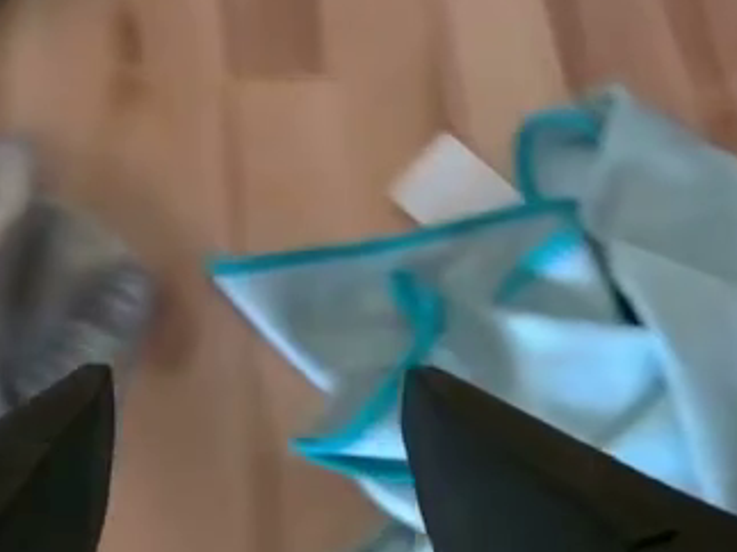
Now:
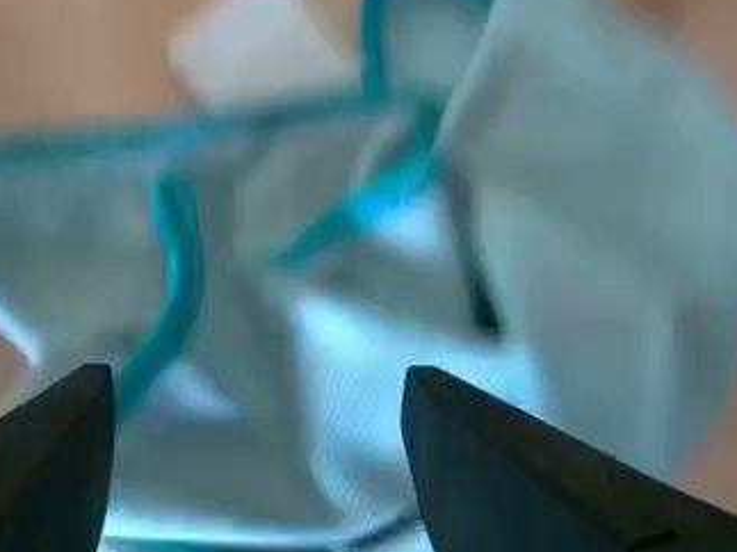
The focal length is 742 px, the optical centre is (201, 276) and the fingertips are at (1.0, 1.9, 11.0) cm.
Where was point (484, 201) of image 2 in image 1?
[617, 251]
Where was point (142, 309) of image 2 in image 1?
[387, 350]
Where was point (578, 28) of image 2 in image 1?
[670, 156]
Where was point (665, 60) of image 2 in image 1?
[733, 161]
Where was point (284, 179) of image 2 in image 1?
[478, 267]
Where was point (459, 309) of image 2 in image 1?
[611, 311]
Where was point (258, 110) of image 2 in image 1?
[456, 220]
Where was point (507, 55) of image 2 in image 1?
[620, 168]
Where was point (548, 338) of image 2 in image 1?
[672, 323]
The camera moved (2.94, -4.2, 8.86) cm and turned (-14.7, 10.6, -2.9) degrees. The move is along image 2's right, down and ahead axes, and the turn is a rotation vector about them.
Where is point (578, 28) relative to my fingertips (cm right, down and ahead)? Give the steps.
In image 1: (670, 156)
Lens distortion: small
With the camera's turn undone = (670, 156) rotated by (14.7, -10.6, 2.9) degrees = (530, -10)
Shift in x = 530 - 578 = -48 px
Pixels from centre = 530 - 201 = 329 px
Depth = (focal length × move right - pixels from centre × move ahead) / shift = (742 × 2.94 - 329 × 8.86) / (-48) = (2181.48 - 2914.94) / (-48) = -733.46 / (-48) = 15.3 cm
Right of the camera = (x - centre x) × depth / focal length = (578 - 201) × 15.3 / 742 = 7.8 cm
Down from the camera = (y - centre y) × depth / focal length = (28 - 276) × 15.3 / 742 = -5.1 cm
From the fingertips = (right, down, depth) - fingertips = (7.8, -5.1, 15.3) - (1.0, 1.9, 11.0) = (6.8, -7.0, 4.3) cm
Would the fingertips close on that exact spot? no
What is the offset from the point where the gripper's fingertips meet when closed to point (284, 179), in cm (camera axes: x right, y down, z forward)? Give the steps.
In image 1: (478, 267)
Lens distortion: small
With the camera's turn undone = (478, 267) rotated by (14.7, -10.6, 2.9) degrees = (341, 87)
Shift in y = 87 - 179 = -92 px
Pixels from centre = 87 - 276 = -189 px
Depth = (focal length × move down - pixels from centre × move ahead) / shift = (742 × (-4.2) - (-189) × 8.86) / (-92) = (-3116.4 - (-1674.54)) / (-92) = -1441.86 / (-92) = 15.7 cm
Right of the camera = (x - centre x) × depth / focal length = (284 - 201) × 15.7 / 742 = 1.8 cm
Down from the camera = (y - centre y) × depth / focal length = (179 - 276) × 15.7 / 742 = -2.1 cm
From the fingertips = (right, down, depth) - fingertips = (1.8, -2.1, 15.7) - (1.0, 1.9, 11.0) = (0.8, -4.0, 4.7) cm
Would the fingertips close on that exact spot? no
